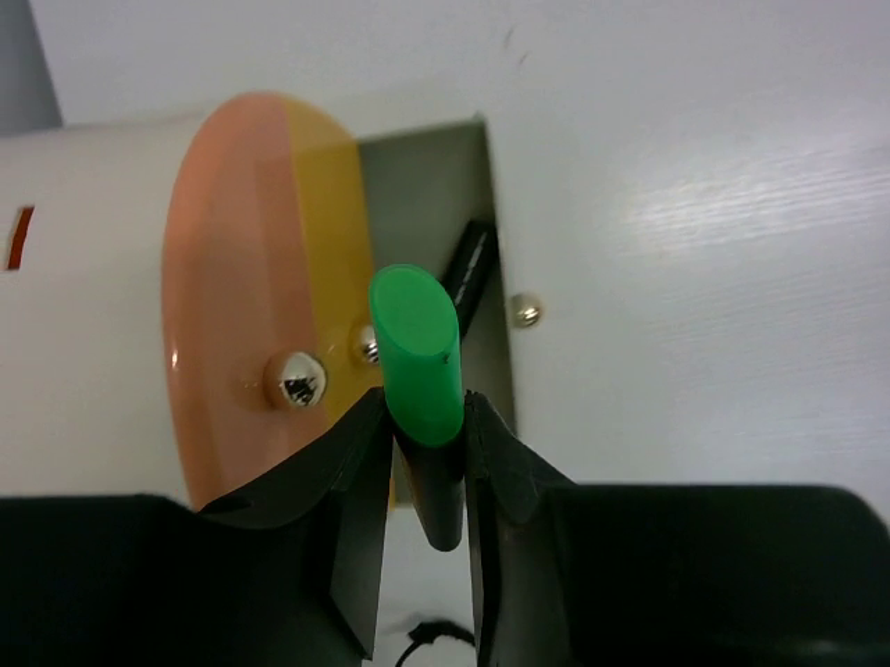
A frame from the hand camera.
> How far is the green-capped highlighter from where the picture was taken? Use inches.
That's 4.3 inches.
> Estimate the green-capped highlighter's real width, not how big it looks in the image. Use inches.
0.6 inches or so.
